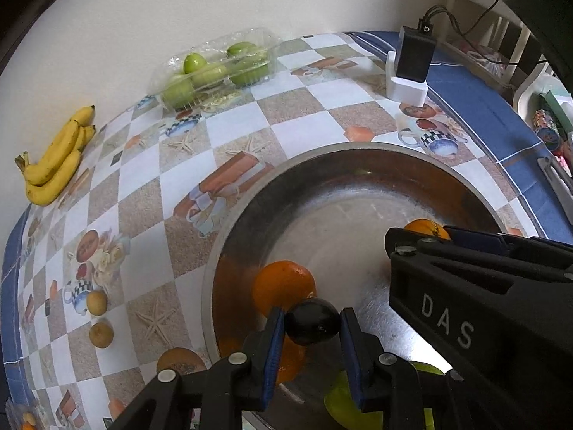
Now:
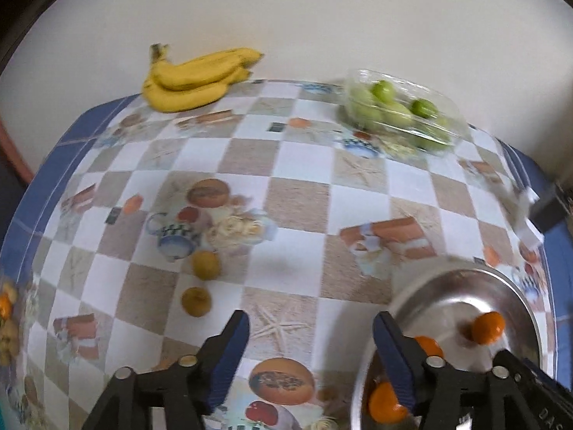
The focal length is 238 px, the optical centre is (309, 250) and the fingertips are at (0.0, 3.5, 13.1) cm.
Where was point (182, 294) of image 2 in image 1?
[89, 334]
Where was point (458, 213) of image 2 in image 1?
[298, 117]
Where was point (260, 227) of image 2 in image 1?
[120, 248]
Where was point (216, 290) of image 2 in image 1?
[111, 318]
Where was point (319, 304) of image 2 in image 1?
[176, 285]
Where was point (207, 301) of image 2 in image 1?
[107, 331]
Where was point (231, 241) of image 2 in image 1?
[107, 273]
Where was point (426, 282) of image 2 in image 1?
[252, 199]
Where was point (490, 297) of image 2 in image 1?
[369, 174]
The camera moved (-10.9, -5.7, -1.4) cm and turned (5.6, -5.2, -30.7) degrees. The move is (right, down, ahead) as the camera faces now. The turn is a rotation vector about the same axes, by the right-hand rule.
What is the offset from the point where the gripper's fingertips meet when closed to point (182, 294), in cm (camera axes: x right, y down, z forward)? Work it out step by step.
In image 1: (89, 334)
Lens distortion: too large to triangulate
Depth by eye ≈ 17.4 cm
Right of the camera ≈ -10.4 cm
Down from the camera ≈ 3.6 cm
From the fingertips = (right, down, depth) − fingertips = (-10.4, 3.6, 17.4) − (0.0, 3.5, 13.1) = (-10.4, 0.1, 4.3) cm
Would the fingertips close on that exact spot? no
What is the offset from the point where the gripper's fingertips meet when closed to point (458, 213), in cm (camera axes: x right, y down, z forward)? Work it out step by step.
In image 1: (298, 117)
Lens distortion: too large to triangulate
Depth by eye ≈ 25.5 cm
Right of the camera ≈ 18.9 cm
Down from the camera ≈ -4.7 cm
From the fingertips = (right, down, depth) − fingertips = (18.9, -4.7, 25.5) − (0.0, 3.5, 13.1) = (18.9, -8.2, 12.4) cm
Would the fingertips close on that exact spot? no
